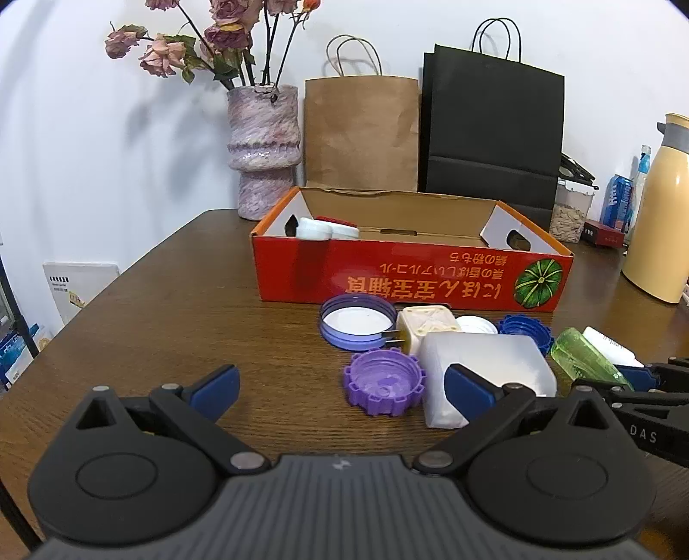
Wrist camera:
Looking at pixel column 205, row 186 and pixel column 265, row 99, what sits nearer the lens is pixel column 265, row 99.
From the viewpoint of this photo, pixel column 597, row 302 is 32.9 cm away.
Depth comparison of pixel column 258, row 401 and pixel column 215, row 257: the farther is pixel column 215, row 257.
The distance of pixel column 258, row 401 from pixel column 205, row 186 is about 58.3 cm.
